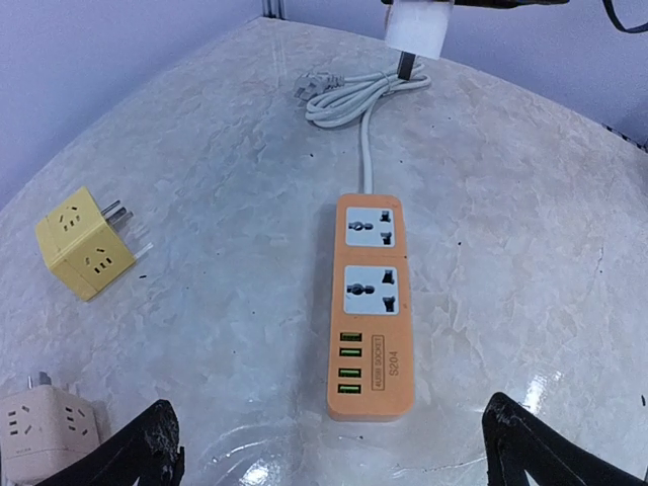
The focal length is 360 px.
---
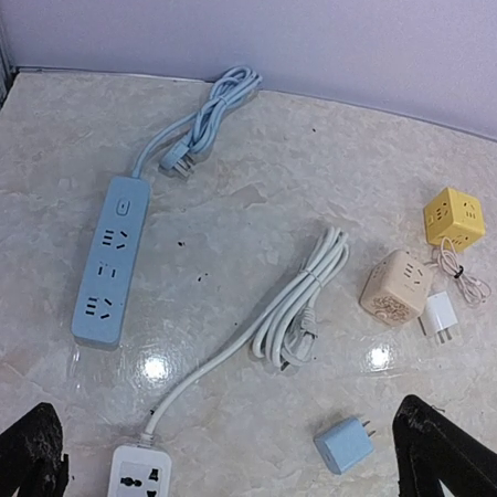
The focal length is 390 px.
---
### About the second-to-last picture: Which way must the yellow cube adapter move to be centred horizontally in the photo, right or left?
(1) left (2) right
2

